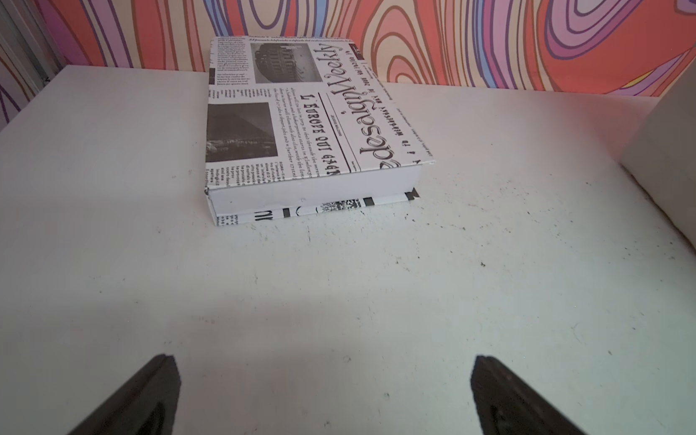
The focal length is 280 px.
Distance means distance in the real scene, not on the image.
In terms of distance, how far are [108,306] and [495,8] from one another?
546 mm

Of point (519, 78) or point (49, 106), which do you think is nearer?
point (49, 106)

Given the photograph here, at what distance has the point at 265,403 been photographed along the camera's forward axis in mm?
152

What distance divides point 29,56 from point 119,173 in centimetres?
23.8

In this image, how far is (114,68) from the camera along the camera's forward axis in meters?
0.33

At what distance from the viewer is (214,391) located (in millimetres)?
152

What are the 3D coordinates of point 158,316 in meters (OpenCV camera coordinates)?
(-0.117, 0.057, 0.170)

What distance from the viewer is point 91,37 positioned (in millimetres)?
337

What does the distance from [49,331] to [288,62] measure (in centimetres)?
29.4

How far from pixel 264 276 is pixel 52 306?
12.4cm

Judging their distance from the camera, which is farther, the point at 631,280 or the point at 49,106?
the point at 49,106

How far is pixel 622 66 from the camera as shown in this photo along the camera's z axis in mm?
513

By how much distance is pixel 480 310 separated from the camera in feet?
0.68

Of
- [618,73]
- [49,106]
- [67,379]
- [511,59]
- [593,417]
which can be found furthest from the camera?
[618,73]

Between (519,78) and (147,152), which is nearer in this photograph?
(147,152)

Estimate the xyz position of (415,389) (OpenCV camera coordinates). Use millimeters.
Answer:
(39, 94, 168)

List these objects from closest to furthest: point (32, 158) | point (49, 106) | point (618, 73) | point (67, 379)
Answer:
point (67, 379)
point (32, 158)
point (49, 106)
point (618, 73)

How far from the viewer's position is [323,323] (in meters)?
0.18

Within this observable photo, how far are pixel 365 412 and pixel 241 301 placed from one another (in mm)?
97

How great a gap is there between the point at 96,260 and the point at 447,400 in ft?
0.79

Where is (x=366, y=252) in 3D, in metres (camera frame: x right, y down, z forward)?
(0.014, 0.025, 0.222)

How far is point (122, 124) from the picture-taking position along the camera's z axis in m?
0.27

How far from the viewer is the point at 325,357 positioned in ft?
0.56
